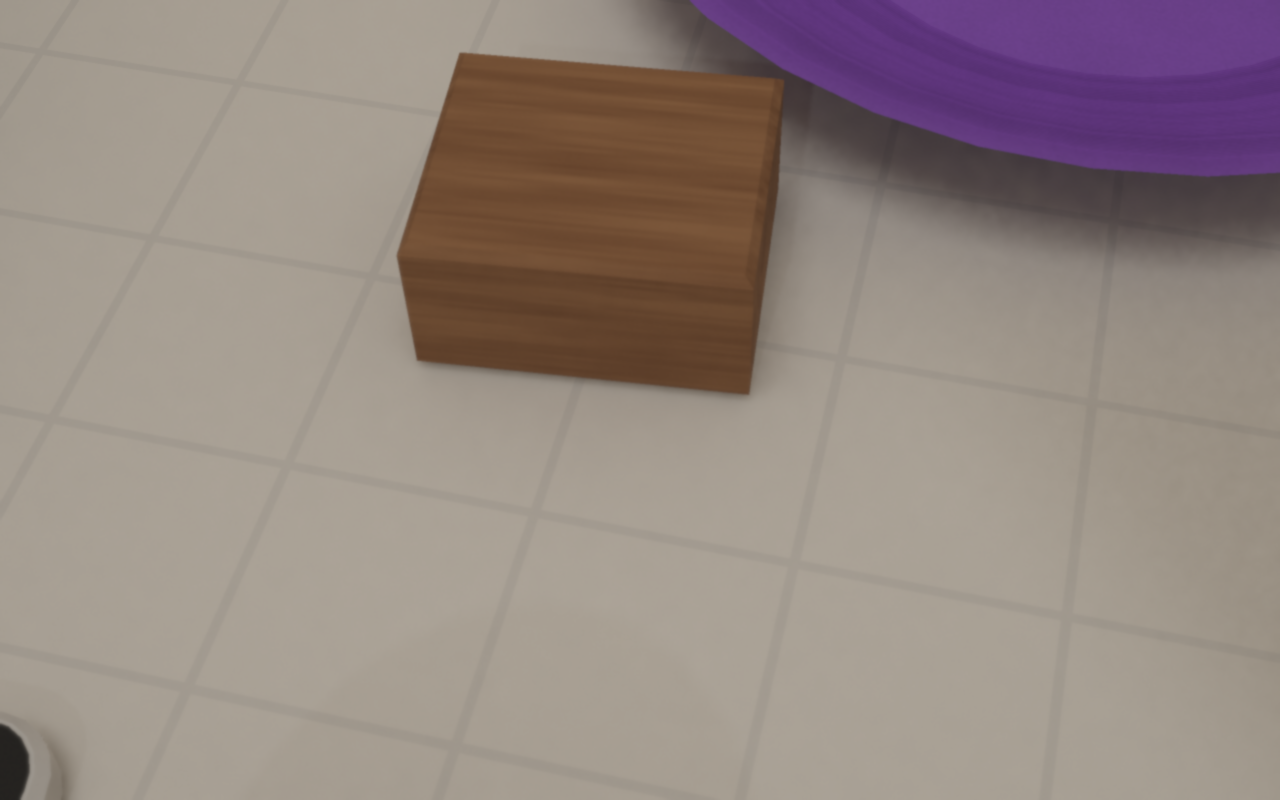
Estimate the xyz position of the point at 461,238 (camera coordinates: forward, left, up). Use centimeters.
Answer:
(24.2, 2.4, 2.2)

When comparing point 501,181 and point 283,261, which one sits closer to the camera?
point 501,181

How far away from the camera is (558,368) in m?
0.256

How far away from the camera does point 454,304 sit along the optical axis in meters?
0.248

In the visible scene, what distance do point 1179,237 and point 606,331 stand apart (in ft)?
0.300

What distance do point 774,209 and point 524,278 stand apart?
0.049m

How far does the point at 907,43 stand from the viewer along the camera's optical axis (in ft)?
0.944

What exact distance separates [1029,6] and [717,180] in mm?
84

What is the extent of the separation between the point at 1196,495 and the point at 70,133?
18.4 centimetres

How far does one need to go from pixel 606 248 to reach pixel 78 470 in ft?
0.265

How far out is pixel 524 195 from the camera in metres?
0.246

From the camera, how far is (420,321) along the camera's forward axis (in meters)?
0.252

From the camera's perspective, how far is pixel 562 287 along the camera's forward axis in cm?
24.2

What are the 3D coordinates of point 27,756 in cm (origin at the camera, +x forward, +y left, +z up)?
(21.5, 7.3, -4.3)

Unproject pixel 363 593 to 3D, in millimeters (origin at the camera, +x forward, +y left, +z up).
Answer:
(237, 37, -26)

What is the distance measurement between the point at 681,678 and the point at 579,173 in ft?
0.234

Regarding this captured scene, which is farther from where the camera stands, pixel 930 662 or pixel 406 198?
pixel 406 198

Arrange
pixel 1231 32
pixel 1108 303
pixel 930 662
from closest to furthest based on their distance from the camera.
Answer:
pixel 930 662, pixel 1108 303, pixel 1231 32

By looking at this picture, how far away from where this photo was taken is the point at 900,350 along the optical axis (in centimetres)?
26.1

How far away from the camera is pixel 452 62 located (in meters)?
0.301

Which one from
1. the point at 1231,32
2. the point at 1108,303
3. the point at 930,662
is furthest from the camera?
the point at 1231,32

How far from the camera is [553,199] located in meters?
0.246
